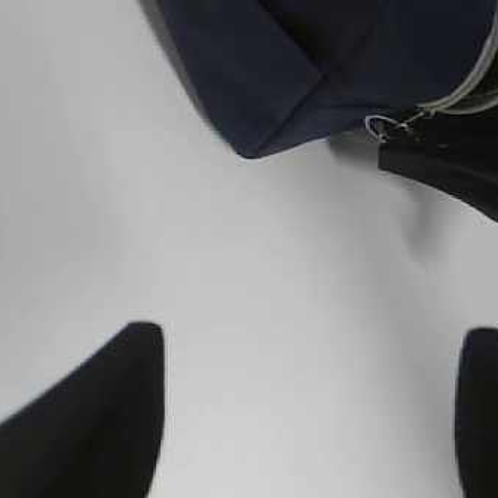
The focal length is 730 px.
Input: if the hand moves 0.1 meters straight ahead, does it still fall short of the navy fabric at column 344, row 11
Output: Yes.
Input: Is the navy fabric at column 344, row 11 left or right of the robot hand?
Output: right
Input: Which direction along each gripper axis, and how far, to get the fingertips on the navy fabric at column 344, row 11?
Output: 0.010 meters right, then 0.046 meters up, then 0.170 meters forward.
